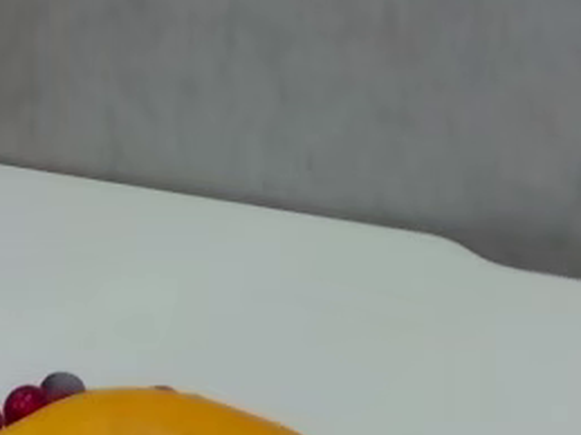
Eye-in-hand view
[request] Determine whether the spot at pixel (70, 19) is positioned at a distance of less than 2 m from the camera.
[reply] yep
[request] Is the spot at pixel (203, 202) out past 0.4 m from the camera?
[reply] yep
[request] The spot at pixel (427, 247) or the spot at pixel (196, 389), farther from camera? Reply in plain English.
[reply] Of the two, the spot at pixel (427, 247) and the spot at pixel (196, 389), the farther is the spot at pixel (427, 247).
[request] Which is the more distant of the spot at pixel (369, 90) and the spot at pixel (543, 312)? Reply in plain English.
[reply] Of the spot at pixel (369, 90) and the spot at pixel (543, 312), the one with the larger depth is the spot at pixel (369, 90).
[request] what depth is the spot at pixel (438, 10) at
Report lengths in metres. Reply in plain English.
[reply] The spot at pixel (438, 10) is at a depth of 0.676 m.
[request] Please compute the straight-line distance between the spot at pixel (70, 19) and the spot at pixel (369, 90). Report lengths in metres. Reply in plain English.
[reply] Straight-line distance, the spot at pixel (70, 19) to the spot at pixel (369, 90): 0.210 m.
